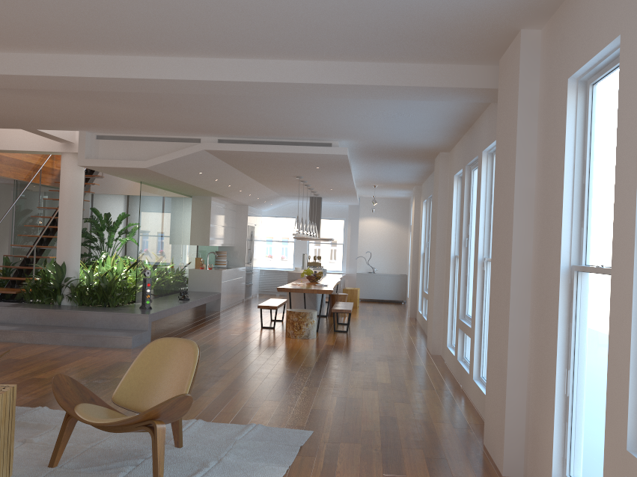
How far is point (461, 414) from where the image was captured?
5.64 meters

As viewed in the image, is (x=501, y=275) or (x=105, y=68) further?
(x=105, y=68)

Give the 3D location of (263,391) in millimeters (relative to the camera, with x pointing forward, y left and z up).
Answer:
(6215, 511, -1432)

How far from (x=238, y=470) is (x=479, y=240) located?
3.23 meters

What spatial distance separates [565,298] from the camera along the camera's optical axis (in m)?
3.50

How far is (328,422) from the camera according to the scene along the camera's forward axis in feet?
17.1

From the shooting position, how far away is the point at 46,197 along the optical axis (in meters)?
12.4

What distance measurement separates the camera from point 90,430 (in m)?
4.69

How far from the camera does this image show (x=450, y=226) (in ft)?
27.3

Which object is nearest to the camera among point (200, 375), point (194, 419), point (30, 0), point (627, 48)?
point (627, 48)

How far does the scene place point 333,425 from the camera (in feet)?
16.8

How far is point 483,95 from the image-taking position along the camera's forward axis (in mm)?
5203

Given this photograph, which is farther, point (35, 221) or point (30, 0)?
point (35, 221)

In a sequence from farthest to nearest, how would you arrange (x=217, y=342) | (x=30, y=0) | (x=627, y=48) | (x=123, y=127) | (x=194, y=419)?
(x=217, y=342) > (x=123, y=127) > (x=194, y=419) > (x=30, y=0) > (x=627, y=48)

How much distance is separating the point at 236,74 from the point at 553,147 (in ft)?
8.24

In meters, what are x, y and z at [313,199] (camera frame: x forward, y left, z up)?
(15.53, 0.12, 0.90)

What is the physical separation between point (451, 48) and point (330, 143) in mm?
3848

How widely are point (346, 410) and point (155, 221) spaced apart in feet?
21.2

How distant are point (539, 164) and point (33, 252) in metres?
9.15

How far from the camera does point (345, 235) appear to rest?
1811 cm

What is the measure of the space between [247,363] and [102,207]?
7767 millimetres

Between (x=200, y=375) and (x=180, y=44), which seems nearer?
(x=180, y=44)

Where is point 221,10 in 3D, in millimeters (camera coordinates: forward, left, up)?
(4062, 594, 1396)
